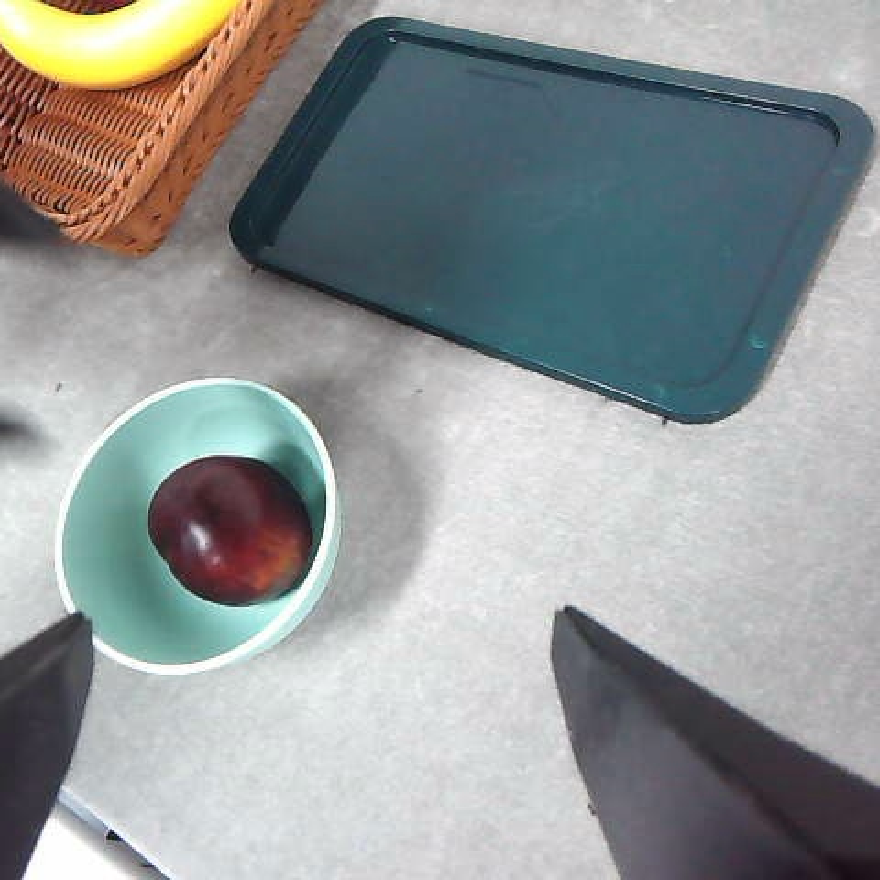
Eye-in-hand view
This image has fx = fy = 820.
forward reach from the jaw tips to the bowl at (118,587): 18.4 cm.
required lateral move for the bowl at (118,587): Left.
